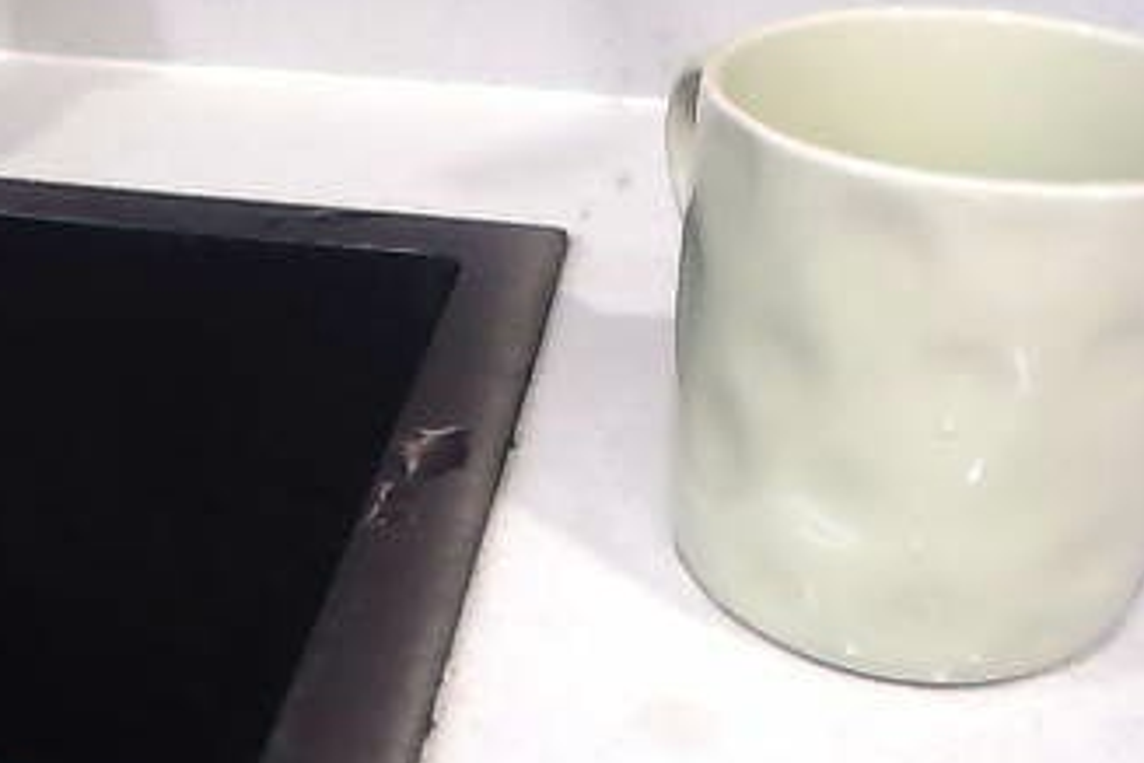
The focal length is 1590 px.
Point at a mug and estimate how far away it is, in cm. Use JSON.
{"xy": [974, 229], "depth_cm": 22.4}
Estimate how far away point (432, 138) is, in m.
0.496
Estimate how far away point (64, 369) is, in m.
0.450
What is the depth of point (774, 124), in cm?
28.7
